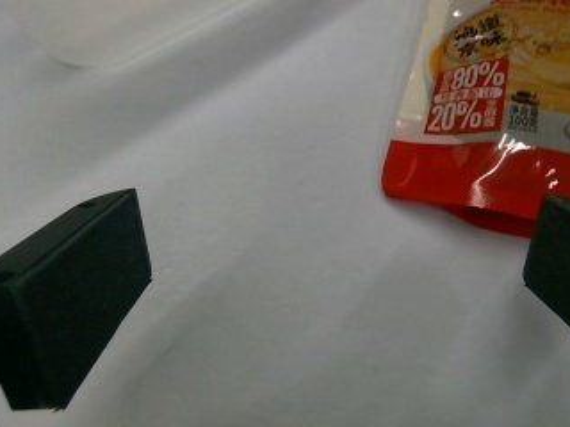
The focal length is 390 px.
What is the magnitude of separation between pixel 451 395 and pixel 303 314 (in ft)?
0.15

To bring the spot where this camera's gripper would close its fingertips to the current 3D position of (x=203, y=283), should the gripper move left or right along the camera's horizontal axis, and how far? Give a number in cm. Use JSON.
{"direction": "left", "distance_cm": 4.2}

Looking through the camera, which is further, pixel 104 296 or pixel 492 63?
pixel 492 63

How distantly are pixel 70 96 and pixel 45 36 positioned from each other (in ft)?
0.08

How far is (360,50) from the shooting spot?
0.16 metres

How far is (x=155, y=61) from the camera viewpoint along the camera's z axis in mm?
167

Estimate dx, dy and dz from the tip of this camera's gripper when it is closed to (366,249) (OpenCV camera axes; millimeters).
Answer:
(9, 10, 10)

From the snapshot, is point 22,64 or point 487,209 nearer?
point 487,209

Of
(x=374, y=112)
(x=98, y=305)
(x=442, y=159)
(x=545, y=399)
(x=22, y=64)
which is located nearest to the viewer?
(x=98, y=305)

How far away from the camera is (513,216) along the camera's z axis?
10.6 cm

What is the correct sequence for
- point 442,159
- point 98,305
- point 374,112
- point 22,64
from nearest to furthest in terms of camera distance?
1. point 98,305
2. point 442,159
3. point 374,112
4. point 22,64

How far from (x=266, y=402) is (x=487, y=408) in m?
0.06

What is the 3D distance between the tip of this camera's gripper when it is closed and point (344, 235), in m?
0.01

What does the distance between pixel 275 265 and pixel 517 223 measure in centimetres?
7.6

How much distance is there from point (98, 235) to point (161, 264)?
5.9 cm

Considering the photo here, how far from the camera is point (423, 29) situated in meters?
0.15

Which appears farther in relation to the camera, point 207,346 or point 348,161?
point 348,161

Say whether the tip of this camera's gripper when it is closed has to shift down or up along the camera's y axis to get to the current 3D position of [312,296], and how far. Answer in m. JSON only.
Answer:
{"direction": "down", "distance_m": 0.023}

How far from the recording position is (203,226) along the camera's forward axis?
131 mm

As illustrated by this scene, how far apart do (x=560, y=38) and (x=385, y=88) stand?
0.195 ft

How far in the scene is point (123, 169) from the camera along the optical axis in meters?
0.14

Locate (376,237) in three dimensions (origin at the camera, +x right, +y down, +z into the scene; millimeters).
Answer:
(29, 8, 122)

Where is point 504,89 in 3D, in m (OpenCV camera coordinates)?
(0.070, -0.040, 0.118)

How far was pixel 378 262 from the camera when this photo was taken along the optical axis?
0.12 metres

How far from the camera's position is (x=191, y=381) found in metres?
0.11

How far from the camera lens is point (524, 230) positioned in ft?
0.38

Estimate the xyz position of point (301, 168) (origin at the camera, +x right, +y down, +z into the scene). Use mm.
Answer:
(6, -16, 136)
